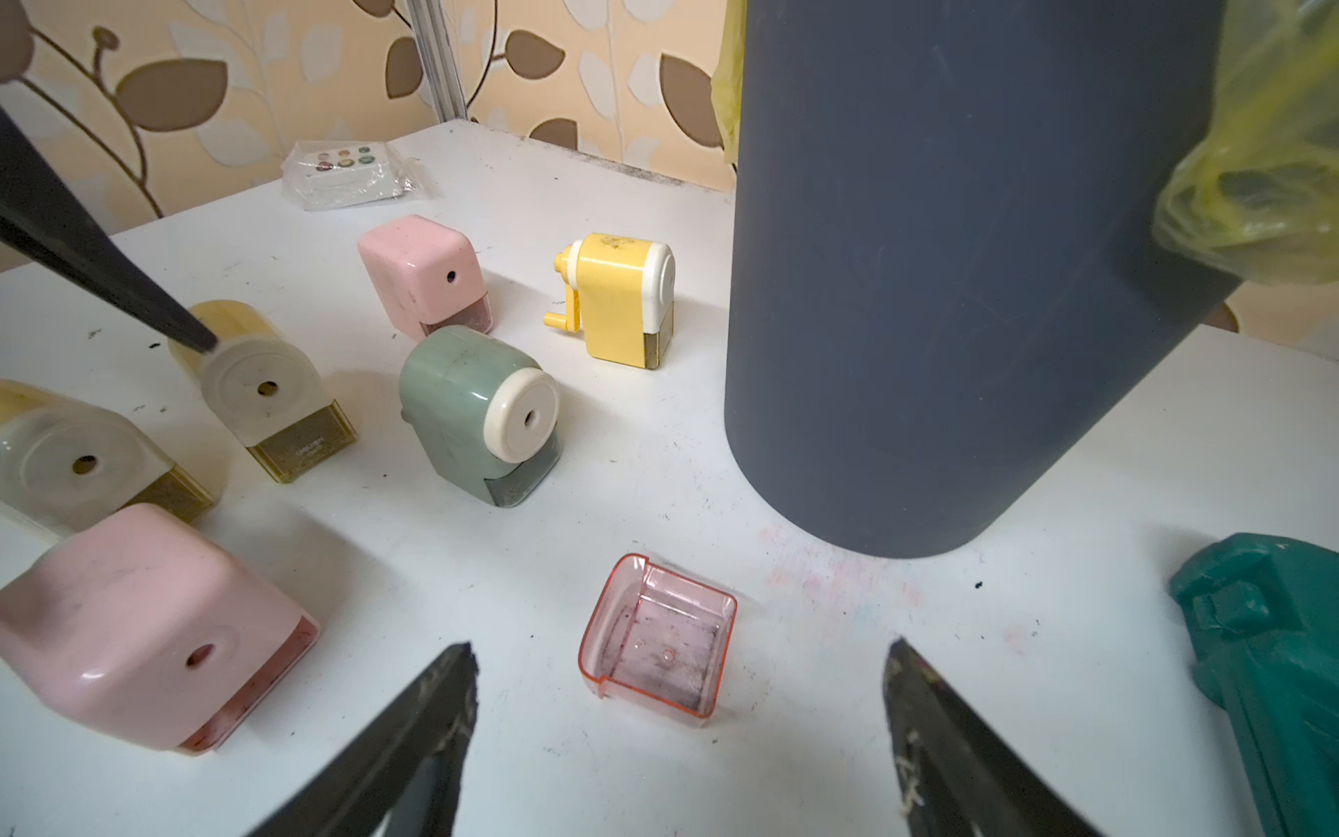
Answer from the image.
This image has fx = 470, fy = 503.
The camera is separated from the pink translucent tray @ (657, 632) by 239 millimetres.
The distance of the green pencil sharpener @ (476, 390) from the pink sharpener @ (420, 259) is about 148 millimetres.
To fit around the green pencil sharpener @ (476, 390), the fingers should spread 96 millimetres.
